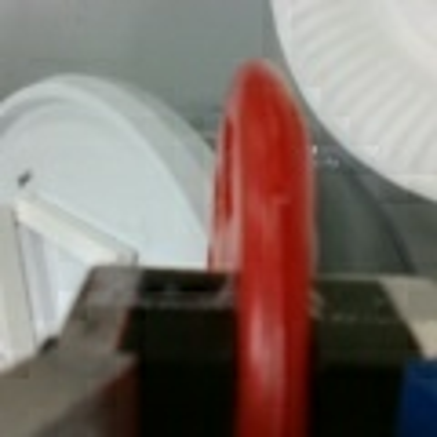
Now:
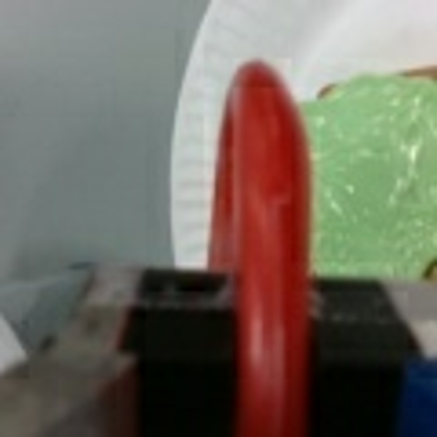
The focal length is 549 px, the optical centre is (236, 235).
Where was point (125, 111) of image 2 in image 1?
out of view
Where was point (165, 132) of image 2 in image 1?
out of view
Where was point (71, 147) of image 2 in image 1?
[147, 18]
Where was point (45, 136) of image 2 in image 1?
[119, 20]
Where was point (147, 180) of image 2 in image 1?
[233, 8]
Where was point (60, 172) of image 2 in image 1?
[137, 48]
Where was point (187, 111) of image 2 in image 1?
out of view
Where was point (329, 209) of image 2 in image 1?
out of view
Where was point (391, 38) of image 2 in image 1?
out of view
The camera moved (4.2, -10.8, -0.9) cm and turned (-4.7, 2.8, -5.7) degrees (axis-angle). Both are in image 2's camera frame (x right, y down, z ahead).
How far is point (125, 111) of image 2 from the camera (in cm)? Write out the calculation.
Same point in image 1: out of view, so can't triangulate
Estimated depth: about 28.8 cm
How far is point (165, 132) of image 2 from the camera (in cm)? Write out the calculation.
Same point in image 1: out of view, so can't triangulate
Estimated depth: about 26.8 cm
